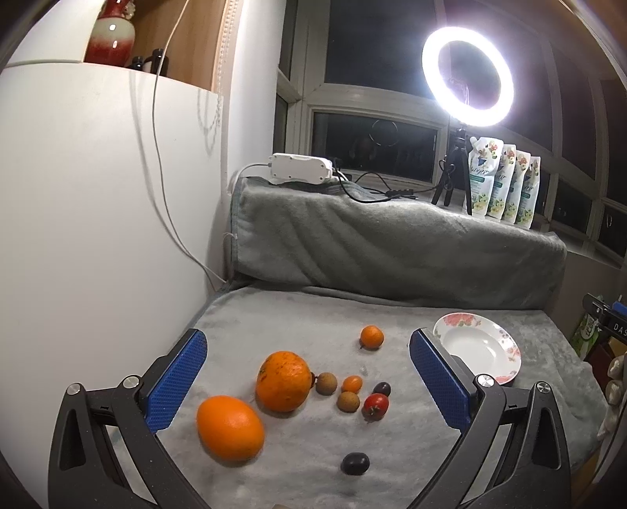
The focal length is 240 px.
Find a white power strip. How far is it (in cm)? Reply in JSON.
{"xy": [300, 168], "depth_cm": 44.4}
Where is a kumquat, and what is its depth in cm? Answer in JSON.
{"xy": [352, 383], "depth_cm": 27.2}
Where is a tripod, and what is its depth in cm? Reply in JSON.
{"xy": [460, 143], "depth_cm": 42.9}
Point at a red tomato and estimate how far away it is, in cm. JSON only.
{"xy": [376, 405], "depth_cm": 22.9}
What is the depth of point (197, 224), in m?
0.38
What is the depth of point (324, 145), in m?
1.12
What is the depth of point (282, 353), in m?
0.26
